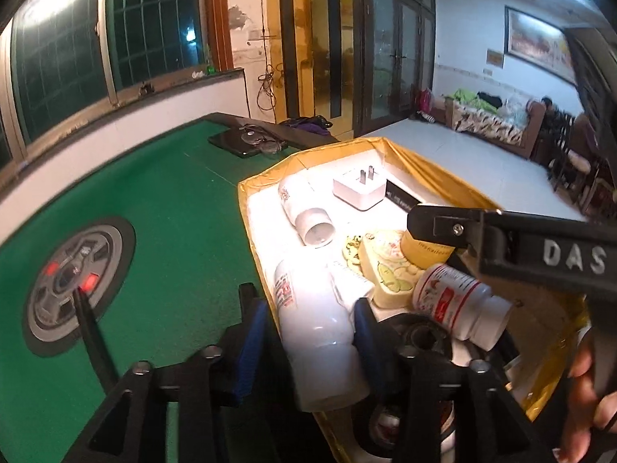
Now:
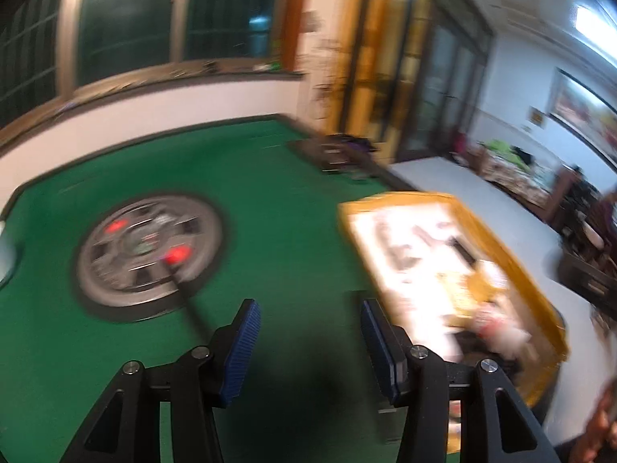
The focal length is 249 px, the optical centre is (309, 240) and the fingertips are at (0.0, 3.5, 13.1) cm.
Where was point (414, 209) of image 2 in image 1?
[333, 165]
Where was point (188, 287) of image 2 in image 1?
[94, 312]
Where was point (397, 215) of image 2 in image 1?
[307, 177]
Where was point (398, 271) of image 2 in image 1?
[305, 246]
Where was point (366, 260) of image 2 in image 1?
[249, 241]
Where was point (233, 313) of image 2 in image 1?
[125, 332]
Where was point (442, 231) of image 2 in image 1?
[371, 182]
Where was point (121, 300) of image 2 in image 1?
[53, 335]
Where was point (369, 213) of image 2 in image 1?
[276, 185]
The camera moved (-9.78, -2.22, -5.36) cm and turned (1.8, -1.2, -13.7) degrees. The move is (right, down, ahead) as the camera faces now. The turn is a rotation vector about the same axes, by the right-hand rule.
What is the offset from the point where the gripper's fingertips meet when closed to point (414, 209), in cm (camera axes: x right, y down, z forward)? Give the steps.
Match in image 1: (333, 165)
Lens distortion: too large to triangulate
Depth by eye ≈ 32.6 cm
Right of the camera ≈ 14.8 cm
Down from the camera ≈ -4.4 cm
From the fingertips = (right, down, depth) - fingertips = (14.8, -4.4, 32.6) - (0.0, 3.5, 13.1) = (14.8, -7.9, 19.5) cm
Between the fingers? no
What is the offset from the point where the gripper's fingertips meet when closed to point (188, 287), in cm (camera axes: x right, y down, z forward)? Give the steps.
Match in image 1: (94, 312)
Lens distortion: too large to triangulate
Depth by eye ≈ 22.5 cm
Right of the camera ≈ -12.1 cm
Down from the camera ≈ 4.6 cm
From the fingertips = (right, down, depth) - fingertips = (-12.1, 4.6, 22.5) - (0.0, 3.5, 13.1) = (-12.1, 1.1, 9.4) cm
Between the fingers? no
